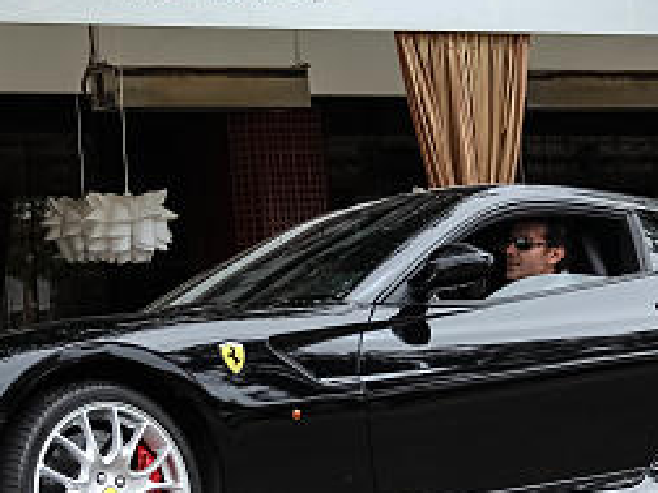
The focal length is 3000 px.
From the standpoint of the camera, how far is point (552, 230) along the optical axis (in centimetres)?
1035

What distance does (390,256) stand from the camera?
989cm

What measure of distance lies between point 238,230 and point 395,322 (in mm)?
10452

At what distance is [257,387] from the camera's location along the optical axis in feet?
30.8

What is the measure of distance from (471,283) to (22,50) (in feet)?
30.2

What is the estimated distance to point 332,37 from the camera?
63.7ft

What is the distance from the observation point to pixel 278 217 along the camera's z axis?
66.2 ft

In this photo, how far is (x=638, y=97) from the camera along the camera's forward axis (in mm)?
20607

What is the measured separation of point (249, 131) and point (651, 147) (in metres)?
3.49

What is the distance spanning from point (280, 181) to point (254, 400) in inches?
425

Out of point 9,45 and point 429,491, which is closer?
point 429,491

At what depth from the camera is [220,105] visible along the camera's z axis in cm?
1876

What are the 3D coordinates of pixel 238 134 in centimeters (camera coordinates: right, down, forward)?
(-60, -75, 1998)

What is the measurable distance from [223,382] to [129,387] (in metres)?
0.30

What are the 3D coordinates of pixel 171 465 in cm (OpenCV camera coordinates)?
(-49, 68, 922)

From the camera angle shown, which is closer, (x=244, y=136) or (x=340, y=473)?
(x=340, y=473)

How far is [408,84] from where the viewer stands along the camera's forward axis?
15515mm

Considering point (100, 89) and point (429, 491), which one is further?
point (100, 89)

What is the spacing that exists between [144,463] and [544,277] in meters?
1.65

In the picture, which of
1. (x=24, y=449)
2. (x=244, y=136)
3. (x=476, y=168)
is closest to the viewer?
(x=24, y=449)

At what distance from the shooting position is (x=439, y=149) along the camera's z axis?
51.9ft

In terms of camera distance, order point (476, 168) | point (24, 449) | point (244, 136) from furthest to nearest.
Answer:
point (244, 136), point (476, 168), point (24, 449)

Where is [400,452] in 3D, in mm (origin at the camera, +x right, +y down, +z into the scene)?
(229, 658, 9552)
